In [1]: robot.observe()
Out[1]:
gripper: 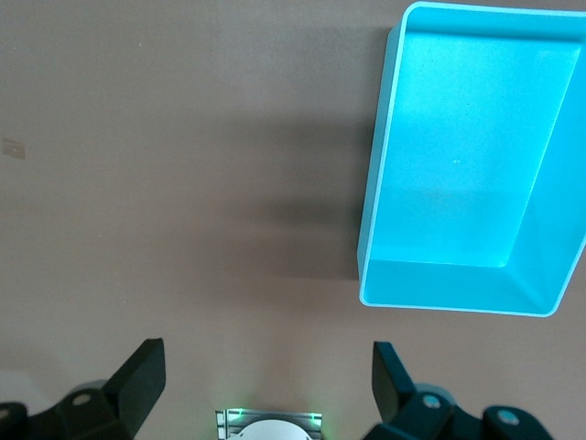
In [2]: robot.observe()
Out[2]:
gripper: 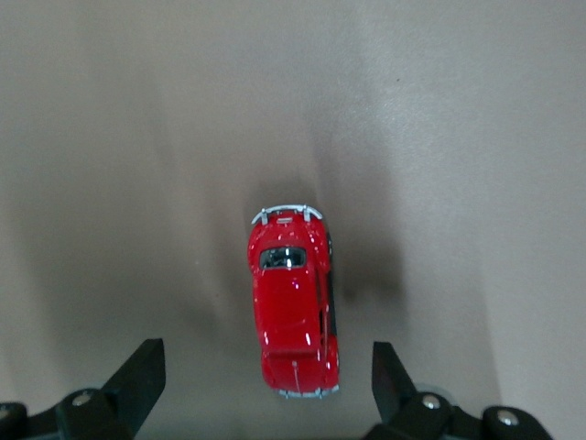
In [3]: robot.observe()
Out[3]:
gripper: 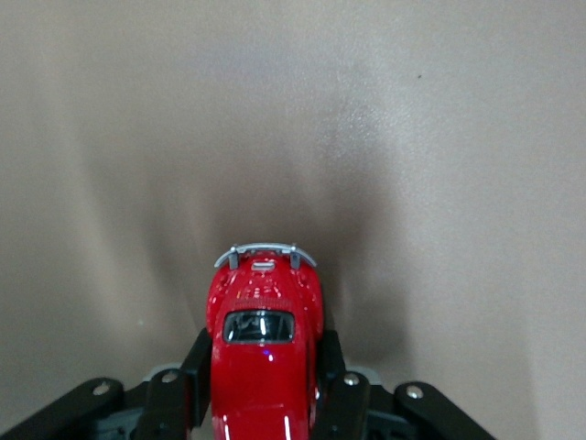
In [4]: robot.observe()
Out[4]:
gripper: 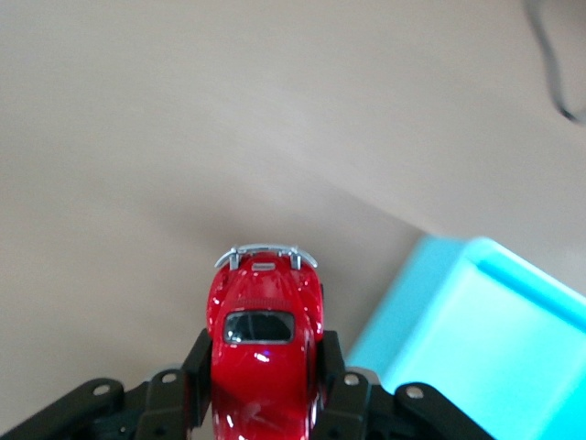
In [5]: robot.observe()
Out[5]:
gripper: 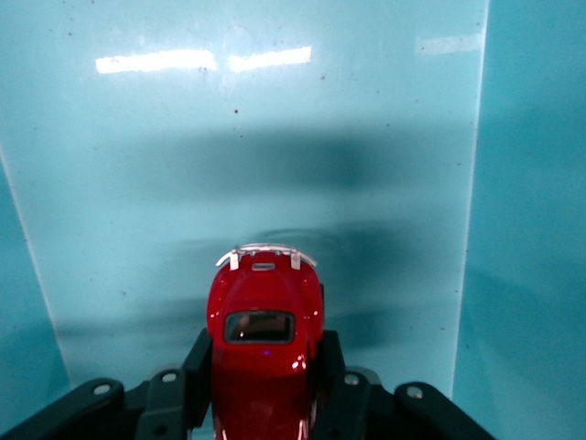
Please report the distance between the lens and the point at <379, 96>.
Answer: Roughly 16.7 cm
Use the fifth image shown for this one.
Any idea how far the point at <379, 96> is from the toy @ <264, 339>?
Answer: Roughly 12.0 cm
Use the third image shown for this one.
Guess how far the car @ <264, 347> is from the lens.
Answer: Roughly 12.1 cm
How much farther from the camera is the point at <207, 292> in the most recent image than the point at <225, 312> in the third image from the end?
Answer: 6.2 cm
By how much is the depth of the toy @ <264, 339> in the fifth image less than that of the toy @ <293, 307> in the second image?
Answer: 6.0 cm
